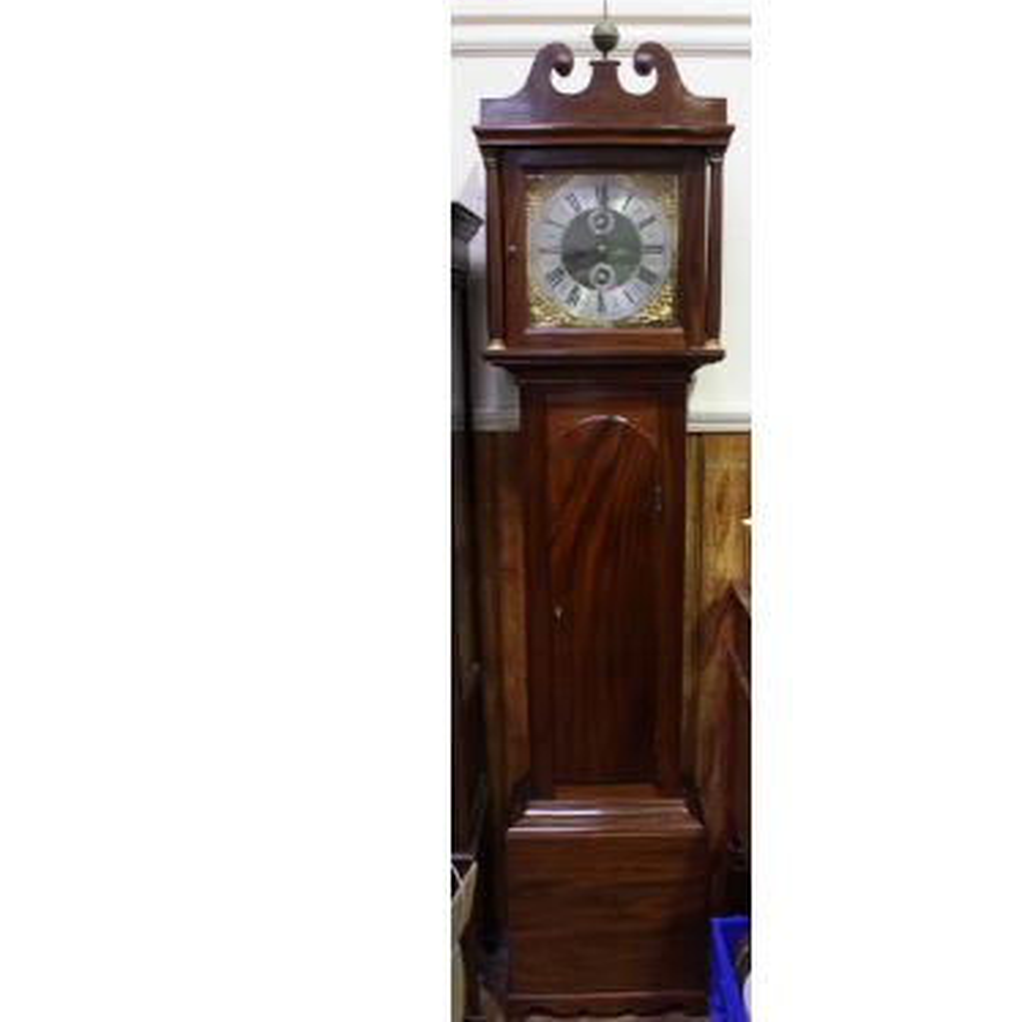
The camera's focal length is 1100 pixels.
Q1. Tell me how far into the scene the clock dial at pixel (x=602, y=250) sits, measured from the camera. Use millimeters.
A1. 2043 millimeters

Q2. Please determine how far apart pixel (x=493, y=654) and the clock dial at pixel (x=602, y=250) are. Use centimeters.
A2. 95.2 centimeters

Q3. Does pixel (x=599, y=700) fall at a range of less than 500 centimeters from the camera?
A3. Yes

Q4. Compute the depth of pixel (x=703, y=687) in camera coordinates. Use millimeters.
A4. 2462 millimeters

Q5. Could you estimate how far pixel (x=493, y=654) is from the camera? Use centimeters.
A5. 247.1 centimeters

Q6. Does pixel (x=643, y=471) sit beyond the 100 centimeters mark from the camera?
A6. Yes

